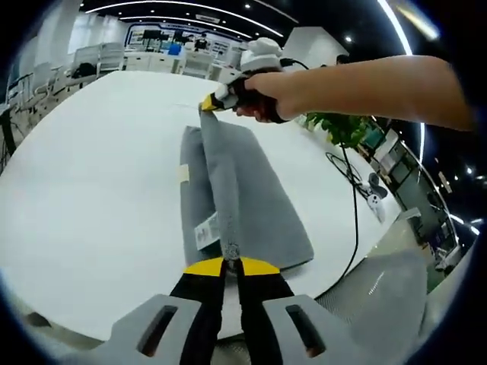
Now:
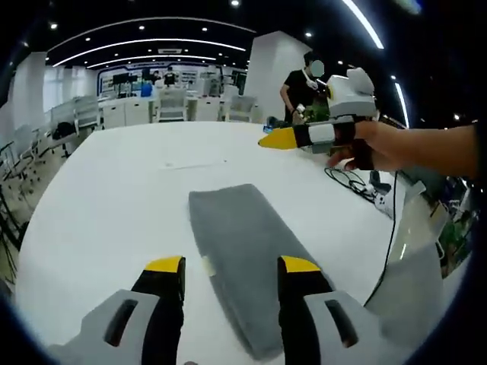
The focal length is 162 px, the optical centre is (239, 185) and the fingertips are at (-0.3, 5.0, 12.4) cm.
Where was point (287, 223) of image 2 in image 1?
[276, 173]
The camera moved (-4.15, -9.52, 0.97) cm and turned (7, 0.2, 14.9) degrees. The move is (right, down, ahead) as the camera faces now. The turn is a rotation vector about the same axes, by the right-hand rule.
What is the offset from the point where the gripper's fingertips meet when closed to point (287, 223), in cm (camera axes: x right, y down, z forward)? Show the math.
Match in image 1: (276, 173)
Lens distortion: too large to triangulate
Estimated depth ≈ 36.4 cm
Right of the camera ≈ 11.4 cm
Down from the camera ≈ 9.1 cm
From the fingertips = (right, down, depth) − fingertips = (11.4, 9.1, 36.4) − (-0.3, 5.0, 12.4) = (11.7, 4.1, 24.0) cm
Between the fingers? no
